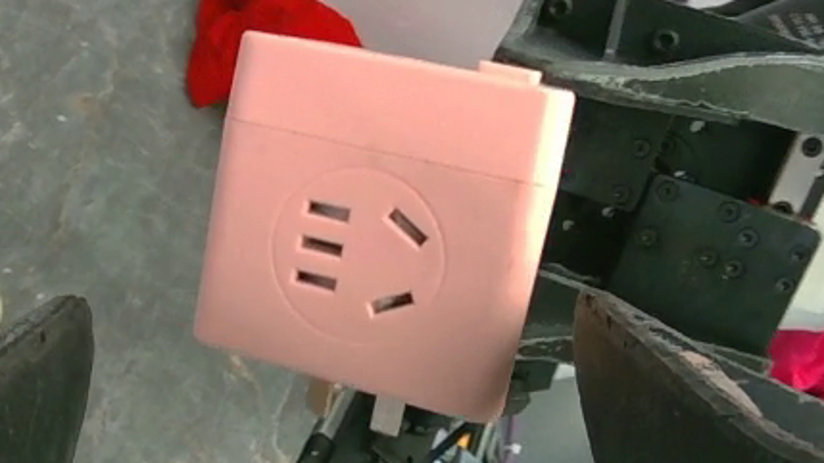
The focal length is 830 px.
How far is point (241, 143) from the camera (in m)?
0.147
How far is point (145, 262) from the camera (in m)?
0.548
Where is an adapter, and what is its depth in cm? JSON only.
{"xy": [390, 156], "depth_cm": 14.1}
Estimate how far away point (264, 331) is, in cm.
15.1
